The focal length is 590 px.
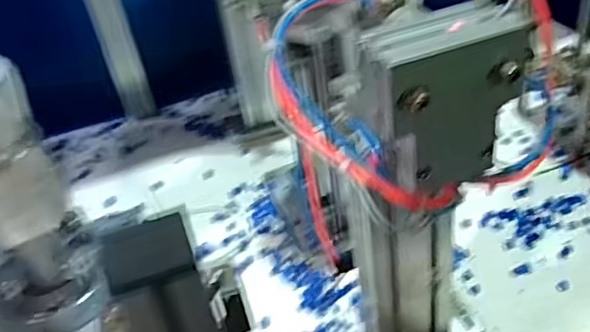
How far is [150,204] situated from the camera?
2.774ft

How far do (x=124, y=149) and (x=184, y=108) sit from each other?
0.126 m

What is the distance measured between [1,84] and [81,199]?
1.114ft

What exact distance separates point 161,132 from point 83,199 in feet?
0.569

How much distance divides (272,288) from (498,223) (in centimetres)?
28.8

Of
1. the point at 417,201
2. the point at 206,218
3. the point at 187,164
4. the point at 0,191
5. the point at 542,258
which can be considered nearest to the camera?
the point at 417,201

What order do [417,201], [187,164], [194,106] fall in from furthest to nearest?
[194,106]
[187,164]
[417,201]

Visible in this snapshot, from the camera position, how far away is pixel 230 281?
30.4cm

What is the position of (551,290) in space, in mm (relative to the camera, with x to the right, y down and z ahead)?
(279, 135, 626)

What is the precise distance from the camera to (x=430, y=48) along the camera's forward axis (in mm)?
333

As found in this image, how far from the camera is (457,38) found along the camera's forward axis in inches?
13.33

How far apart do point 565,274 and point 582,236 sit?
0.224ft

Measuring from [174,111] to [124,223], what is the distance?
0.908 feet

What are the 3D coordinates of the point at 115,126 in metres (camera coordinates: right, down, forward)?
(-0.297, -0.064, 1.015)

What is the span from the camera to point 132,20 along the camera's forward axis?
950mm

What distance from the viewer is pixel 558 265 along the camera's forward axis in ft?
2.139

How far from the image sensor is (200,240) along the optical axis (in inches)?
30.28

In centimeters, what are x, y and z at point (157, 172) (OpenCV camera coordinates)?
(-20.5, 1.0, 90.9)

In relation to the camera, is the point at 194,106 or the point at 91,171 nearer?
the point at 91,171

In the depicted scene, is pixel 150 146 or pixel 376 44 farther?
pixel 150 146

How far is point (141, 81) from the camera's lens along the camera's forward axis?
0.997 metres

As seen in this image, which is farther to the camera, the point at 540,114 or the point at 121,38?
the point at 121,38

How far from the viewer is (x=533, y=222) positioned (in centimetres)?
71.3
